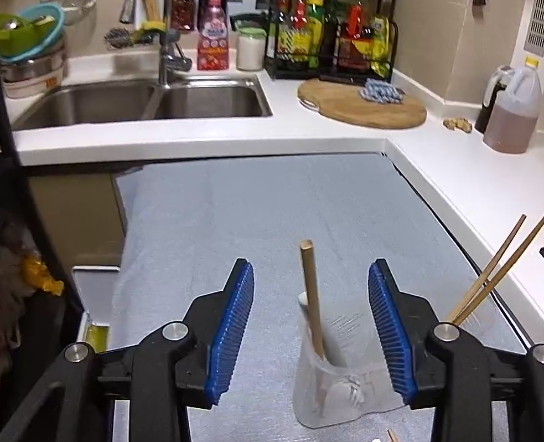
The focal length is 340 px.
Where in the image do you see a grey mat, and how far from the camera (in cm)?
(256,209), 55.5 cm

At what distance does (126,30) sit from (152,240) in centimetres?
75.4

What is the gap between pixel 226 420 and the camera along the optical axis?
0.295m

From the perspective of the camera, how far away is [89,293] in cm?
82.9

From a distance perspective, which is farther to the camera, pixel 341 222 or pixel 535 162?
pixel 535 162

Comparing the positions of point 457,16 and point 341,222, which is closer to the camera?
point 341,222

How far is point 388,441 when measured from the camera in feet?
0.902

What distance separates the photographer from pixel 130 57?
100.0cm

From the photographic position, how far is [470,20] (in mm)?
633

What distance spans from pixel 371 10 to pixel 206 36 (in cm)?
54.0

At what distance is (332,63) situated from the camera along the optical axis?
1.012m

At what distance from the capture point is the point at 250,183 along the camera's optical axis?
610 mm

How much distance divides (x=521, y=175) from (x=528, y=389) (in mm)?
750

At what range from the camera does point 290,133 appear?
0.682 m

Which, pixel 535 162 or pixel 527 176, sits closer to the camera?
pixel 527 176

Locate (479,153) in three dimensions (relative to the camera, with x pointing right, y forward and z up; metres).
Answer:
(0.483, 0.677, 0.150)

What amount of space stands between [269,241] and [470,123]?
66.1 cm

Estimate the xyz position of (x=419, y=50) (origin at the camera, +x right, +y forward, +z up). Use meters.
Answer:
(0.431, 0.844, 0.499)
